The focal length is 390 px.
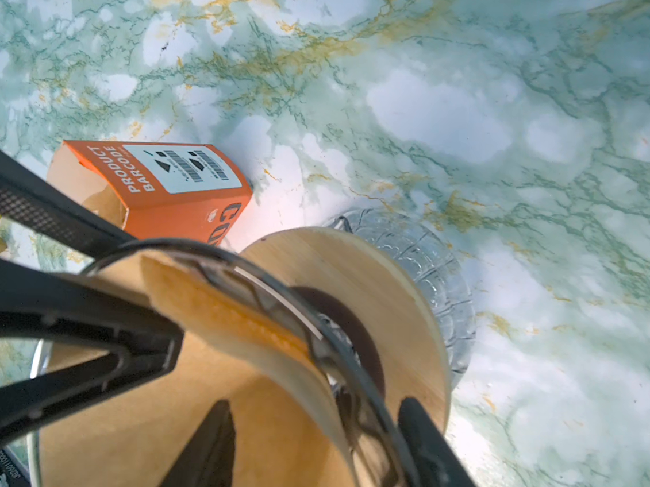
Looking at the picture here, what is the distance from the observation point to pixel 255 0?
26.3cm

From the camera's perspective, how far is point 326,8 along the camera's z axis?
0.24 m

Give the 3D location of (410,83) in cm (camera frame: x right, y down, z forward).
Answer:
(5.1, -9.1, 22.3)

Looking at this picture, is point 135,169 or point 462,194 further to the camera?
point 462,194

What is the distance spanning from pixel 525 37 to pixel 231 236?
222 mm

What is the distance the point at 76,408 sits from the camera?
96mm

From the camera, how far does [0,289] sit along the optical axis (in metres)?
0.07

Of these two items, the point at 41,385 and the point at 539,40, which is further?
the point at 539,40

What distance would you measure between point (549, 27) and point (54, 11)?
44.3cm

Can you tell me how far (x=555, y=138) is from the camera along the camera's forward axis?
7.73 inches

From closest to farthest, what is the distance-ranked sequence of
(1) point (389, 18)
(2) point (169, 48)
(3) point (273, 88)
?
1. (1) point (389, 18)
2. (3) point (273, 88)
3. (2) point (169, 48)

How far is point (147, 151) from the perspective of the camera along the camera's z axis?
221 mm

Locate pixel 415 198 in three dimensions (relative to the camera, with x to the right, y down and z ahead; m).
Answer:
(0.055, -0.026, 0.230)

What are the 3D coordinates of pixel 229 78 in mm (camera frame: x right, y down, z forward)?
(-72, -118, 279)

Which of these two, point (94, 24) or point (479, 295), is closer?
point (479, 295)

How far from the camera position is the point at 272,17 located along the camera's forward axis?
0.846 ft

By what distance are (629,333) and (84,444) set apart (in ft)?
0.76

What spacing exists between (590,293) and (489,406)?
0.257ft

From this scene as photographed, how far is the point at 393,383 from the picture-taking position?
134 mm

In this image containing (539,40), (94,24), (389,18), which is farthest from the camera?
(94,24)

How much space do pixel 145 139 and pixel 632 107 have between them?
33.4 centimetres

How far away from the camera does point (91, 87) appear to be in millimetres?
349

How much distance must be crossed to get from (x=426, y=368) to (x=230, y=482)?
0.217 ft
